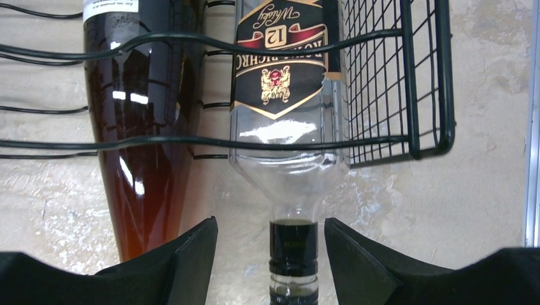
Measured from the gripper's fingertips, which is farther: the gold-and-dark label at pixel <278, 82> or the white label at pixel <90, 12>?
the white label
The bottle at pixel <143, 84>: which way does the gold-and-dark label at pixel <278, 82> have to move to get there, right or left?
left
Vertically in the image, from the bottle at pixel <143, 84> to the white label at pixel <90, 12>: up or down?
up
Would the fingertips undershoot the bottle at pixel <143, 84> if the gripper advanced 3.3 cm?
yes
